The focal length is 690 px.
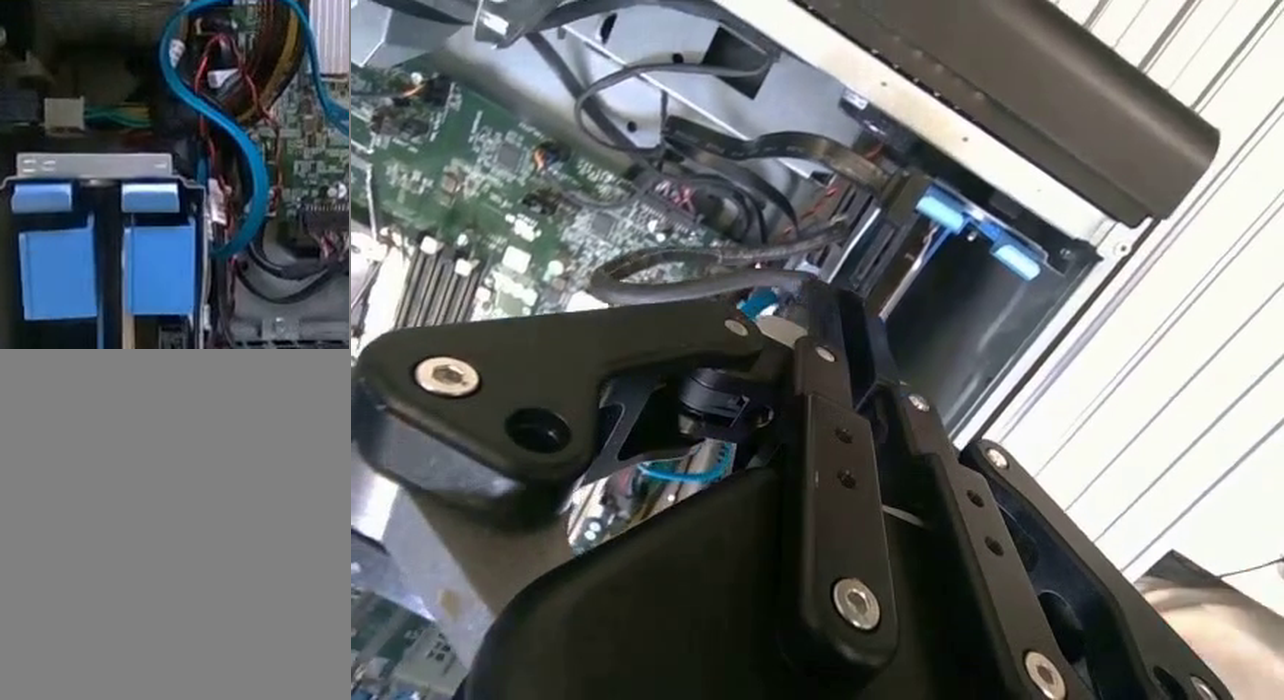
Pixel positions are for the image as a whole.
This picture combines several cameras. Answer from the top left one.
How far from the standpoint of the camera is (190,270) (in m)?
0.200

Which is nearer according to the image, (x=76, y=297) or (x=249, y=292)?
(x=76, y=297)

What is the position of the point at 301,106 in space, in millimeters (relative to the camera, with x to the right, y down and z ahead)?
(62, -32, 338)

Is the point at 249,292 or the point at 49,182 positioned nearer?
the point at 49,182

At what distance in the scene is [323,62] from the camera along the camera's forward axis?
33.2cm

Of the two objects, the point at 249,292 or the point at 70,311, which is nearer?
the point at 70,311

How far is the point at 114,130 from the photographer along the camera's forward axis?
0.895 ft

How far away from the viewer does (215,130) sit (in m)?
0.262

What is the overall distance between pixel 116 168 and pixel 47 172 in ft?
0.064

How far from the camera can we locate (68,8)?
0.242m

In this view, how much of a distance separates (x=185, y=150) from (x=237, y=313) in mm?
118

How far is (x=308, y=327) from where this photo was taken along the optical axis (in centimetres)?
35.2

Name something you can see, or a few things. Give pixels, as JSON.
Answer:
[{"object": "loose blue cable", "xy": [227, 127]}]

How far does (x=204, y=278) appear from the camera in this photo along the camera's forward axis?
209mm

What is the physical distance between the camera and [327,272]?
1.096ft

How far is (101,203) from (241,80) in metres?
0.102

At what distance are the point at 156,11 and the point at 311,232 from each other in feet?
0.471

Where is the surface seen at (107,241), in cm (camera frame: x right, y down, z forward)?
(-2.0, 2.1, 21.0)
